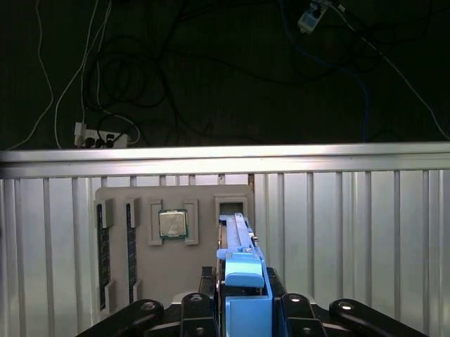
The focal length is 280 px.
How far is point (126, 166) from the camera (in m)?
0.37
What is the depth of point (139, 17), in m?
1.18
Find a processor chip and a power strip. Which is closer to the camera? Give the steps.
Processor chip: at (172, 219), depth ~ 35.4 cm
Power strip: at (86, 137), depth ~ 118.0 cm
Comparison: 35.4 < 118.0
Closer to the camera: processor chip
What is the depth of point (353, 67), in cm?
119.7
